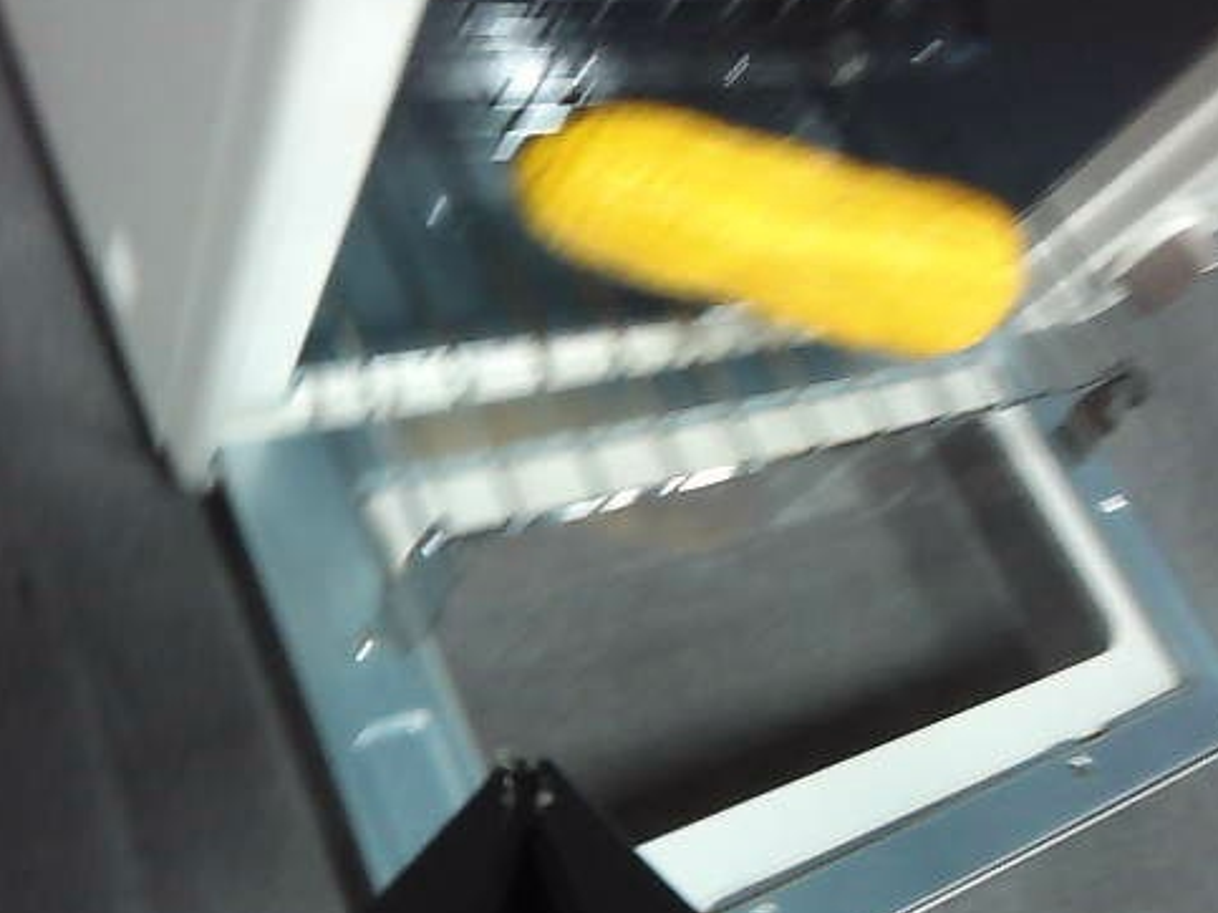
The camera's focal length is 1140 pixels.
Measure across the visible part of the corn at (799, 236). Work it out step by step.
Physical size ≈ 13.5 cm
Endpoints: (518, 161), (1018, 295)
Size in the image = √((1018 - 518)² + (295 - 161)²) = 518 px
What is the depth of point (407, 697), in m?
0.264
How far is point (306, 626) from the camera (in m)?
0.263
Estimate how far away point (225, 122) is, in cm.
18.5
